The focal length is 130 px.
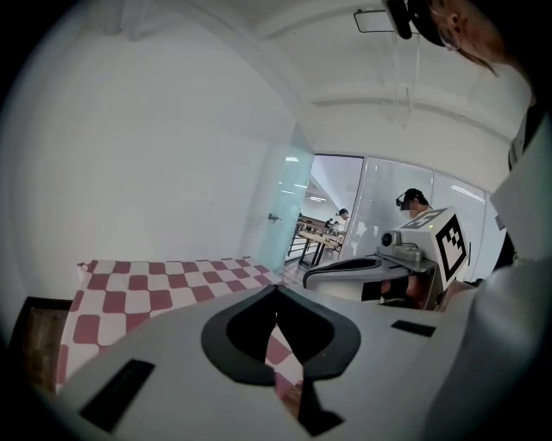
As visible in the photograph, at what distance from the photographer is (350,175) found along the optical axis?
219.5 centimetres

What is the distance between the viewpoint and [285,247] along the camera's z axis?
221.2cm

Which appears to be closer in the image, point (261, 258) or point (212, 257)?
point (212, 257)

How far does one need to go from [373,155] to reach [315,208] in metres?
2.033

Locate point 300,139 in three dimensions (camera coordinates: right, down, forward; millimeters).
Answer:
(406, -1284, 1814)

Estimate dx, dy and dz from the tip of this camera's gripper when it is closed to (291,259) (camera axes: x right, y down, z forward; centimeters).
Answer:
(40.5, 91.1, 304.6)

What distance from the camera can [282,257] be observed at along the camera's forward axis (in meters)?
2.235

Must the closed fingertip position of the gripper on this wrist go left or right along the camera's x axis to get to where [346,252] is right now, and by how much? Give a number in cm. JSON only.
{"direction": "right", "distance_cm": 110.9}

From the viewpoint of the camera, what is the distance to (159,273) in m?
0.375

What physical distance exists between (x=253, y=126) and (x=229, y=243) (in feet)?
4.303

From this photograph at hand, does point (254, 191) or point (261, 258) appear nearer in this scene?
point (254, 191)

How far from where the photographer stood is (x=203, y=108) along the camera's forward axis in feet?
2.577

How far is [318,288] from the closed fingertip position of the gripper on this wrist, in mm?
38

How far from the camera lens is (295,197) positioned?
6.833 ft

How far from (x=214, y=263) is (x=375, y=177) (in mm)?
2342

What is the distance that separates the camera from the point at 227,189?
1217 millimetres

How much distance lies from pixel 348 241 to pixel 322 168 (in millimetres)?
1702

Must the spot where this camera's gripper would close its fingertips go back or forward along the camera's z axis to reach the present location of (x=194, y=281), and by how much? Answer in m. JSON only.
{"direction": "forward", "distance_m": 0.314}

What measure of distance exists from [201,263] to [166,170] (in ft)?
2.489

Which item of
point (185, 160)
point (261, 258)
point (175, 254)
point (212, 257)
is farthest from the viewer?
point (261, 258)

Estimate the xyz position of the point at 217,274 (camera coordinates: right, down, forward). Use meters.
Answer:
(-0.250, 0.235, 0.524)

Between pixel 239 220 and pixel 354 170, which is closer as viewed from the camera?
pixel 239 220

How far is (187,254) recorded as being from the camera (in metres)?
1.062

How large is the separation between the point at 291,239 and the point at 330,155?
167.5cm

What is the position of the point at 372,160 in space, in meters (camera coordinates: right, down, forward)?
(1.581, -0.984, 1.708)

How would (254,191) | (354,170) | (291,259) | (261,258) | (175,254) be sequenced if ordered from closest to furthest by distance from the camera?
(175,254) < (254,191) < (261,258) < (354,170) < (291,259)

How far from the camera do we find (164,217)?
84.4 cm
